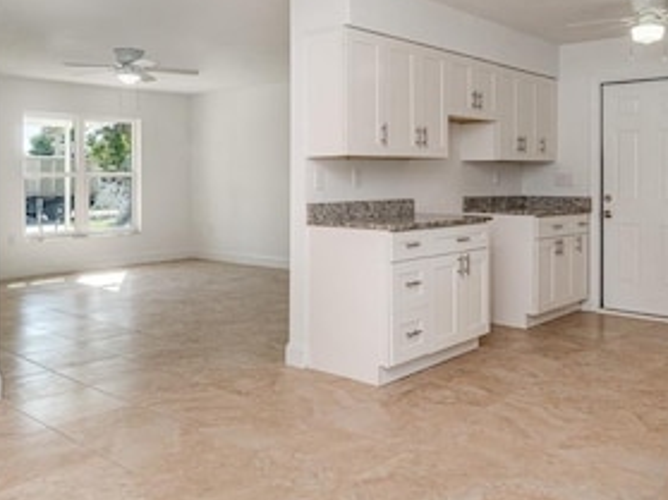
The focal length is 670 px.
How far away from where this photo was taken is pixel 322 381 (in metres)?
4.21

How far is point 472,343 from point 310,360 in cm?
125

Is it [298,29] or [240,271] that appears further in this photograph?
[240,271]

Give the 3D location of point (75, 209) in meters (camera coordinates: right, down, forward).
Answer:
(-3.46, -0.57, 8.84)

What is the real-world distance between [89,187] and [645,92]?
6814 millimetres

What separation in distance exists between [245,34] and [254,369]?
9.97 ft

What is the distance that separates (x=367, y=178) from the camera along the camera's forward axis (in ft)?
16.0

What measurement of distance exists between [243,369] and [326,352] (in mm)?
554

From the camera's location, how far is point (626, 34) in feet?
18.9

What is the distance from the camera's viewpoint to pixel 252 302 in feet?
22.1

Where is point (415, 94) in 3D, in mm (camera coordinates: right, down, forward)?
(570, -1108, 4644)

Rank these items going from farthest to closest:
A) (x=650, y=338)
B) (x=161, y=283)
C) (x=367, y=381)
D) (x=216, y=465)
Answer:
(x=161, y=283) → (x=650, y=338) → (x=367, y=381) → (x=216, y=465)

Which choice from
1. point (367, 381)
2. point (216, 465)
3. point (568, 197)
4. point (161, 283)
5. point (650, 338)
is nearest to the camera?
point (216, 465)

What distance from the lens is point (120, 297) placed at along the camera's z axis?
22.8 ft

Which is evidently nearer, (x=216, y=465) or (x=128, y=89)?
(x=216, y=465)

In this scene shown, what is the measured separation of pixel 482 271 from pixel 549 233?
111 cm

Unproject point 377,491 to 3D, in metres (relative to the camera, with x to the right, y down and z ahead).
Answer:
(0.16, 0.93, 2.77)

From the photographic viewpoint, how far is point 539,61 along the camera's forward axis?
19.9ft

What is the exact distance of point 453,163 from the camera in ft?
19.0

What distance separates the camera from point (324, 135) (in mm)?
4246

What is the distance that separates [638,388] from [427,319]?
126cm

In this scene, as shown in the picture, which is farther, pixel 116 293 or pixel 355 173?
pixel 116 293

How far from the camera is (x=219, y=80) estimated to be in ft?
28.1
